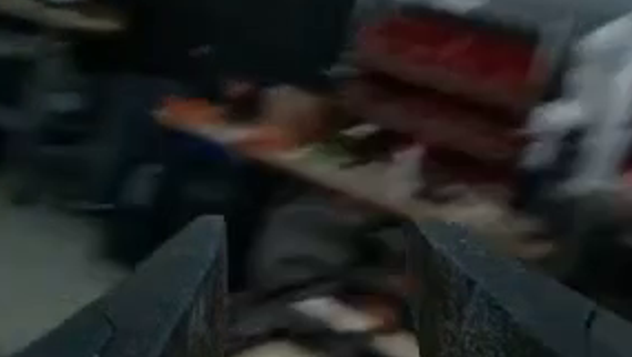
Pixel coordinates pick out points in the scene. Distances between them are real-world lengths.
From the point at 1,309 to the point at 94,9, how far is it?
172.7 cm

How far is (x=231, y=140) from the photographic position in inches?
132.19

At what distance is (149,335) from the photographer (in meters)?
0.068

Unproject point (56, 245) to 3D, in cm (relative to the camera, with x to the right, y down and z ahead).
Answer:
(-118.4, 30.1, 321.3)

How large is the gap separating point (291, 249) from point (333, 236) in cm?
20.5

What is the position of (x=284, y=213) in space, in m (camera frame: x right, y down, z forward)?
(-0.153, 0.162, 3.383)

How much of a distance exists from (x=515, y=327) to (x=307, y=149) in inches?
137.32

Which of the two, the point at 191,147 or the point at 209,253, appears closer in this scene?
the point at 209,253

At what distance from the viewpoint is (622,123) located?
279.2cm

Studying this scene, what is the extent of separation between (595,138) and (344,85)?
4.855ft

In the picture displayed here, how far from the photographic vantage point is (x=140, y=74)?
141.69 inches

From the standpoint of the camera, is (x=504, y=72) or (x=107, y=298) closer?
(x=107, y=298)

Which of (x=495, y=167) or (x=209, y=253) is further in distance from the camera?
(x=495, y=167)

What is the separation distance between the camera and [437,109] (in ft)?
12.569

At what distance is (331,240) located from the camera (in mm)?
3361

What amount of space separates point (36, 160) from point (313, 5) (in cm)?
174.4

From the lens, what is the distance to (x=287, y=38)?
3.843 metres

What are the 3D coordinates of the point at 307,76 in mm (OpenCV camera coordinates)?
(-56, -559, 3902)

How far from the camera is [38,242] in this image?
3185 millimetres

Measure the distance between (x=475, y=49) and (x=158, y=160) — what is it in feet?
5.924

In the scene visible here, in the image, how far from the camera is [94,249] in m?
3.298
